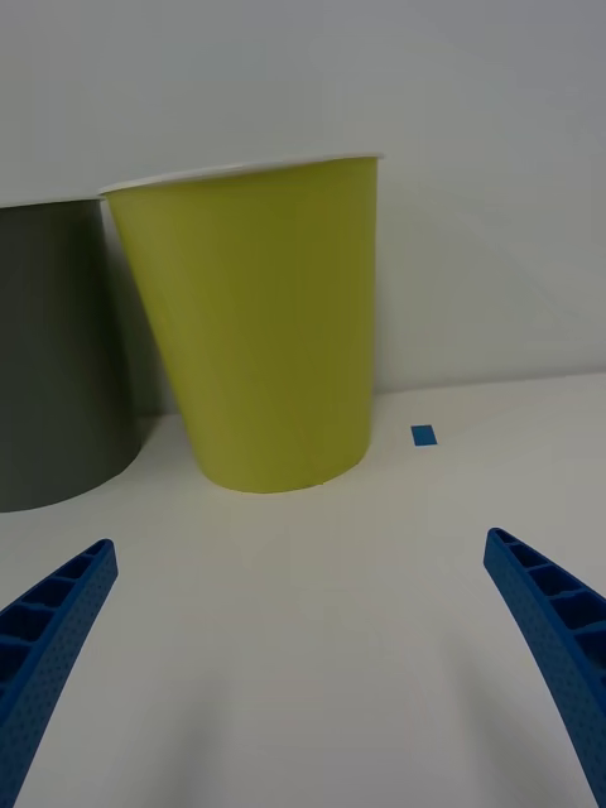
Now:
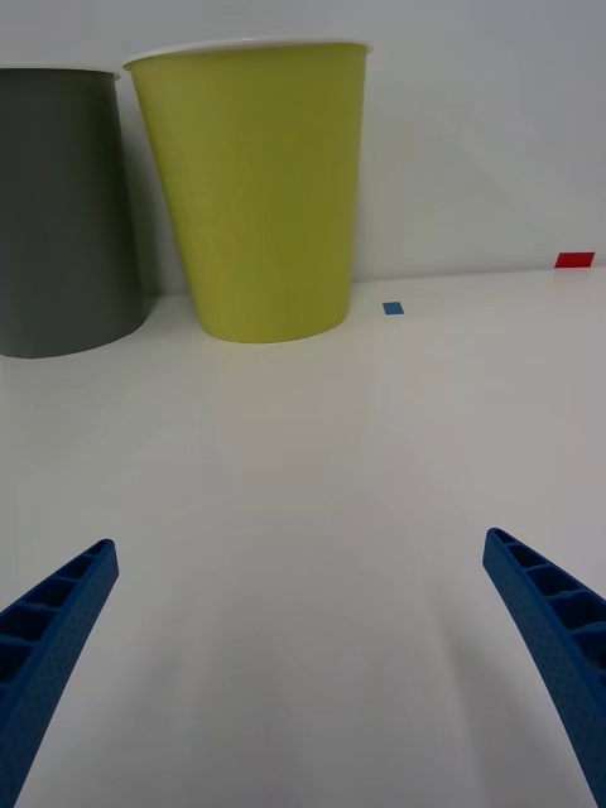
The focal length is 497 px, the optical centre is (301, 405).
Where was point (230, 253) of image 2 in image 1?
[225, 393]
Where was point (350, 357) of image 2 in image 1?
[372, 516]
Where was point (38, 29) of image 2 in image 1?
[30, 155]
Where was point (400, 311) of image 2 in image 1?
[432, 439]
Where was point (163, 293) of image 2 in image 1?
[164, 412]
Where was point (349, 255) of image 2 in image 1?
[368, 382]
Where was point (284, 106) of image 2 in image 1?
[281, 234]
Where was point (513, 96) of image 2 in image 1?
[549, 190]
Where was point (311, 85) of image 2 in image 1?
[311, 208]
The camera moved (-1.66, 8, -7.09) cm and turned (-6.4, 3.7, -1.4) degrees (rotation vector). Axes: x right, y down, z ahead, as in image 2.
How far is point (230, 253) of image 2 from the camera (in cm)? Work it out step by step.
Same point in image 1: (225, 393)
Lens distortion: small
With the camera's turn undone = (225, 393) rotated by (6.4, -3.7, 1.4) degrees = (192, 334)
Disparity in y = 334 − 253 = 81 px
Pixels from centre = 334 − 405 = -71 px
Depth = (focal length × move down − pixels from centre × move ahead) ÷ disparity = (497 × 8 − (-71) × (-7.09)) ÷ 81 = (3976 − 503.39) ÷ 81 = 3472.61 ÷ 81 = 42.9 cm
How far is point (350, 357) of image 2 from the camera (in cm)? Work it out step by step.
Same point in image 1: (372, 516)
Lens distortion: small
With the camera's turn undone = (372, 516) rotated by (6.4, -3.7, 1.4) degrees = (336, 460)
Disparity in y = 460 − 357 = 103 px
Pixels from centre = 460 − 405 = 55 px
Depth = (focal length × move down − pixels from centre × move ahead) ÷ disparity = (497 × 8 − 55 × (-7.09)) ÷ 103 = (3976 − (-389.95)) ÷ 103 = 4365.95 ÷ 103 = 42.4 cm
